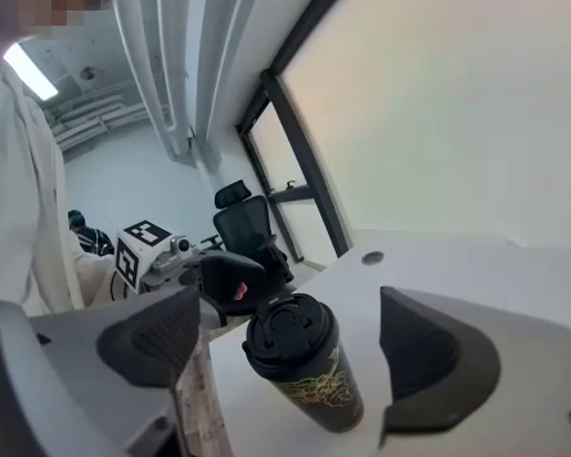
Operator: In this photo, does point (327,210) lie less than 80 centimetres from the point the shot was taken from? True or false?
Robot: False
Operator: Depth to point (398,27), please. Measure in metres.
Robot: 0.416 metres
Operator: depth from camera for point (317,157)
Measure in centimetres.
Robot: 120.6 centimetres
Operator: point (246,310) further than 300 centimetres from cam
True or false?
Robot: False
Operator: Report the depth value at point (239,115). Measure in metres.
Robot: 1.648 metres
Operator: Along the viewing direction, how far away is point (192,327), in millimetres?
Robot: 85 millimetres
